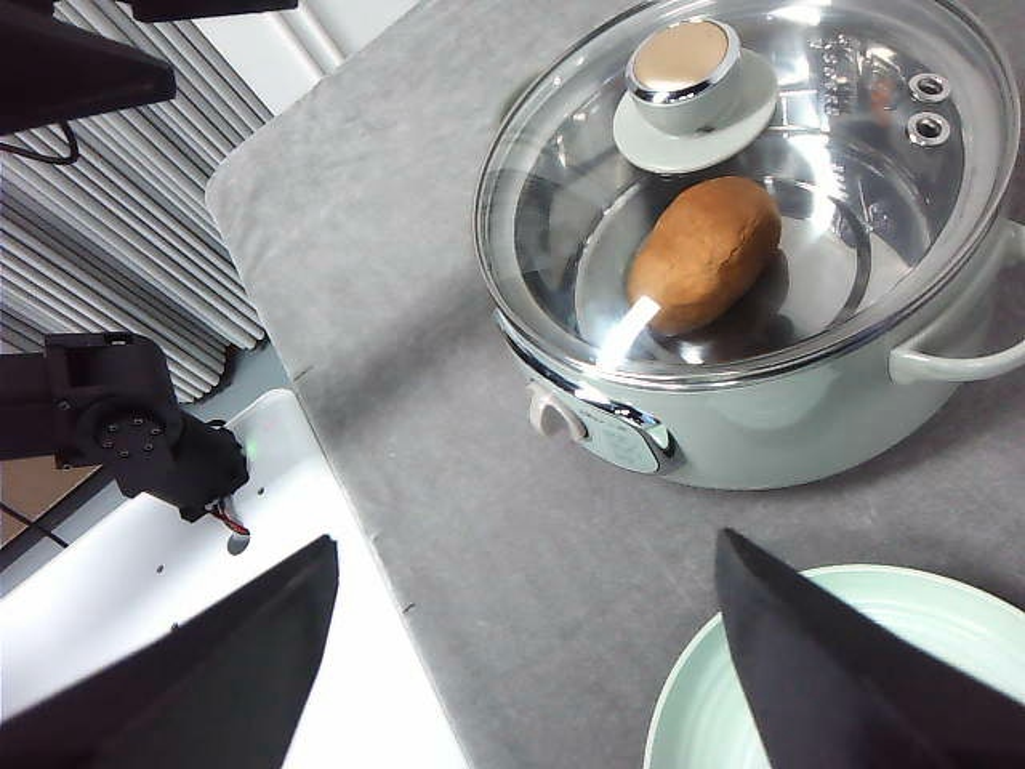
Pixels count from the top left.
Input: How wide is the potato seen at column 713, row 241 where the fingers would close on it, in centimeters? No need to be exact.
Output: approx. 8cm
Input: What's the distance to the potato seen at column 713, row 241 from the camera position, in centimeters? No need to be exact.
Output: approx. 36cm
